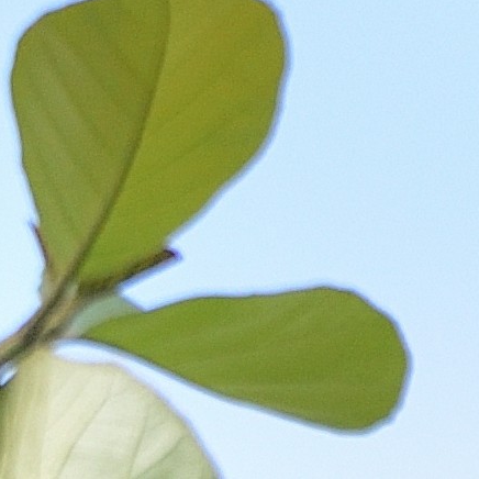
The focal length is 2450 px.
End to end, the pale green leaf near (275, 351) spans about 6.7cm.
